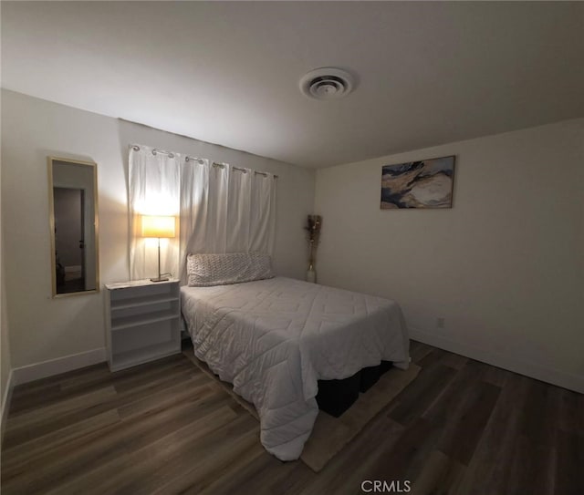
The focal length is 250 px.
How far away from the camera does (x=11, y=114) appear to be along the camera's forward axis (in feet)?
6.57

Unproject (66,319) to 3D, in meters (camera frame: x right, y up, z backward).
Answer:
(-2.08, -0.67, -2.31)

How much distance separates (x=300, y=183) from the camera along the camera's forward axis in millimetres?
4223

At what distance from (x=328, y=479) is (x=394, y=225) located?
9.39 feet

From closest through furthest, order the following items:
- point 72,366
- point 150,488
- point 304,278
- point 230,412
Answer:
1. point 150,488
2. point 230,412
3. point 72,366
4. point 304,278

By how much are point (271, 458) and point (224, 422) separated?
1.46ft

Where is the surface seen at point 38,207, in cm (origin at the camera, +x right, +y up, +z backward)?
(-217, 34, -214)

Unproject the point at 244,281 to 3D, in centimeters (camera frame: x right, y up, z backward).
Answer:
(-62, -44, -324)

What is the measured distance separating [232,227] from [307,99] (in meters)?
1.91

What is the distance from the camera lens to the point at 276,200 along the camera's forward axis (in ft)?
12.7

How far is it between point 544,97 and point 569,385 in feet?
8.21

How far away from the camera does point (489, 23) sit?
1.25 metres

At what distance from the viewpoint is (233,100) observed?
2.08 metres

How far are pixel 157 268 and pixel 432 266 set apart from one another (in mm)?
3275

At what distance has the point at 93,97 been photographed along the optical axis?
2.07 m

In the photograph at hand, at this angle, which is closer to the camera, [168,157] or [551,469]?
[551,469]

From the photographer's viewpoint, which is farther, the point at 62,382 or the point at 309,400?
the point at 62,382

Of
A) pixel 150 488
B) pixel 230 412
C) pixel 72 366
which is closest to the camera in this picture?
pixel 150 488

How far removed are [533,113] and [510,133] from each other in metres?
0.42

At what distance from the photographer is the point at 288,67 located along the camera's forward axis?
64.6 inches

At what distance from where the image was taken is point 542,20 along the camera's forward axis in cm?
123

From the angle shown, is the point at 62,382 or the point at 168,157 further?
the point at 168,157

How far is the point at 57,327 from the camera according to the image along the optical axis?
2268 mm
